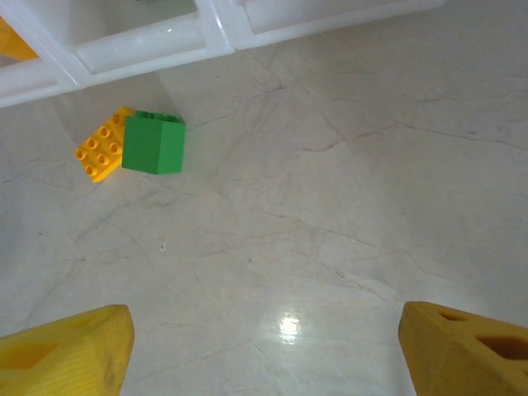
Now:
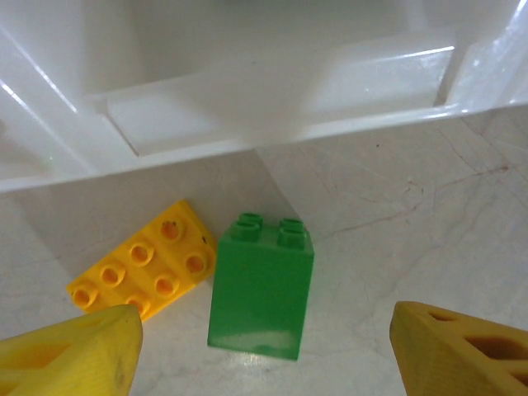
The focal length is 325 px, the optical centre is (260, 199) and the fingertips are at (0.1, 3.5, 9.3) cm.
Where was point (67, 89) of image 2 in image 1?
[58, 42]
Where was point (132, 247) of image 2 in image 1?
[101, 128]
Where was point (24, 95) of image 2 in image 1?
[41, 41]
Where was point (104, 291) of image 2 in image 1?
[89, 151]
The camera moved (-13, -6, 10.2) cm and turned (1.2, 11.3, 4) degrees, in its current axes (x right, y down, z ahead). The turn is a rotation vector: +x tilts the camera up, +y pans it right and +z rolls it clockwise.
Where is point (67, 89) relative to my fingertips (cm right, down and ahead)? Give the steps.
Same point in image 1: (58, 42)
Lens distortion: small
With the camera's turn undone = (58, 42) rotated by (-1.2, -11.3, -4) degrees = (-55, 44)
Shift in x = -55 - 67 = -122 px
Pixels from centre = -55 - 260 = -315 px
Depth = (focal length × move right - pixels from centre × move ahead) / shift = (325 × (-13) - (-315) × 10.2) / (-122) = (-4225 - (-3213)) / (-122) = -1012 / (-122) = 8.3 cm
Right of the camera = (x - centre x) × depth / focal length = (67 - 260) × 8.3 / 325 = -4.9 cm
Down from the camera = (y - centre y) × depth / focal length = (89 - 199) × 8.3 / 325 = -2.8 cm
Offset = (right, down, depth) - fingertips = (-4.9, -2.8, 8.3) - (0.1, 3.5, 9.3) = (-5.0, -6.3, -1.0) cm
Between the fingers? no
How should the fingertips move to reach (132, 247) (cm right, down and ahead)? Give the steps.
Same point in image 1: (101, 128)
Lens distortion: small
With the camera's turn undone = (101, 128) rotated by (-1.2, -11.3, -4) degrees = (8, 141)
Shift in x = 8 - 132 = -124 px
Pixels from centre = 8 - 260 = -252 px
Depth = (focal length × move right - pixels from centre × move ahead) / shift = (325 × (-13) - (-252) × 10.2) / (-124) = (-4225 - (-2570.4)) / (-124) = -1654.6 / (-124) = 13.3 cm
Right of the camera = (x - centre x) × depth / focal length = (132 - 260) × 13.3 / 325 = -5.2 cm
Down from the camera = (y - centre y) × depth / focal length = (247 - 199) × 13.3 / 325 = 2.0 cm
Offset = (right, down, depth) - fingertips = (-5.2, 2.0, 13.3) - (0.1, 3.5, 9.3) = (-5.3, -1.5, 4.0) cm
Between the fingers? no
